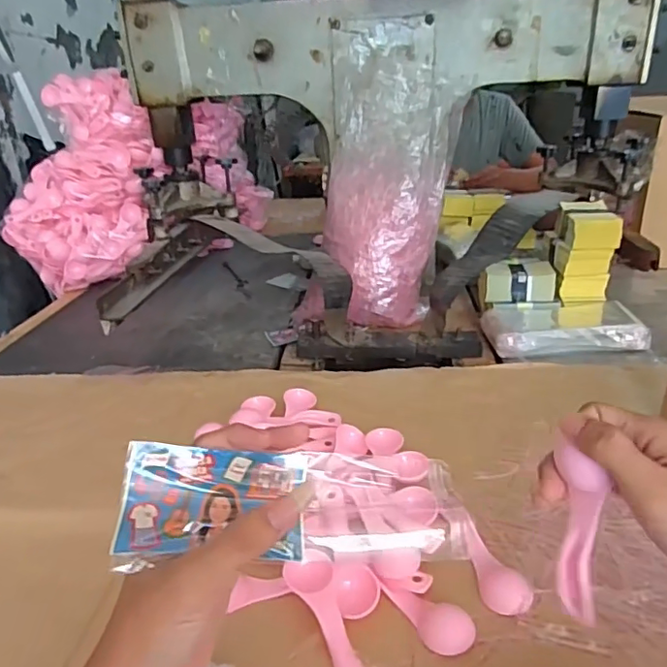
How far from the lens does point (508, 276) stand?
75.6 centimetres

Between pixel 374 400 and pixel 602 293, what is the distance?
0.37 meters

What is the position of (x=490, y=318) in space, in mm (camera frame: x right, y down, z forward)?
(212, -20, 732)

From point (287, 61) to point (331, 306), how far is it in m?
0.38

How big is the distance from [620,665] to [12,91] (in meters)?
1.73

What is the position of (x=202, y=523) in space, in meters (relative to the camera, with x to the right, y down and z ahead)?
(-0.067, 0.096, 0.278)

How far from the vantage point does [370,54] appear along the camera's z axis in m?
0.79

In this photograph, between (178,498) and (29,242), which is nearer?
(178,498)

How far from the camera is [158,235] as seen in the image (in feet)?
2.82

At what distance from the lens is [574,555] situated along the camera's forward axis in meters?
0.30

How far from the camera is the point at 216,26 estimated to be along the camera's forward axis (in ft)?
2.61

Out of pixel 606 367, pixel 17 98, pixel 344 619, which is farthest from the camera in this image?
pixel 17 98

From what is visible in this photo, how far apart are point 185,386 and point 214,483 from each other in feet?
1.31

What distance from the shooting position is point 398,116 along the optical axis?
2.643ft

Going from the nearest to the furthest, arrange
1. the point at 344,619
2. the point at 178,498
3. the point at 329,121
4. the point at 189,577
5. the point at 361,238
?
the point at 189,577 < the point at 178,498 < the point at 344,619 < the point at 361,238 < the point at 329,121

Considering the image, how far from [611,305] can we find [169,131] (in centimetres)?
72.2

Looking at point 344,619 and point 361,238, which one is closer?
point 344,619

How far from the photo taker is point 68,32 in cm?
168.6

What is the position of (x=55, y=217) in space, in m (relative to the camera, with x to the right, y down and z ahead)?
(-0.496, -0.207, 0.992)

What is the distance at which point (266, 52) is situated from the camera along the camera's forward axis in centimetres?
80.2

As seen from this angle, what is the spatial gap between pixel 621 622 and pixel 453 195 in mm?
860

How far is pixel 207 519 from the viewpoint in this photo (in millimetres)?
280

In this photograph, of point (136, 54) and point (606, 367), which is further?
point (136, 54)
